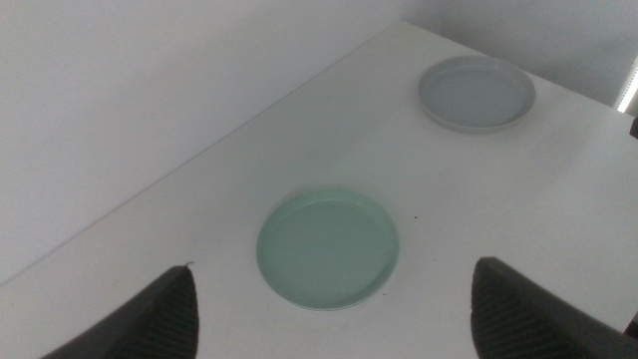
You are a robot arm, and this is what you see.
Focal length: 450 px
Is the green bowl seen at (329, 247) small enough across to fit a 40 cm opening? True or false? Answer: True
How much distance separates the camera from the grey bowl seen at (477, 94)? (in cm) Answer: 74.2
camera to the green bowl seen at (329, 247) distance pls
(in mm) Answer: 605
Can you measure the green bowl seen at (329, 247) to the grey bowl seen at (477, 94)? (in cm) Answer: 36.4
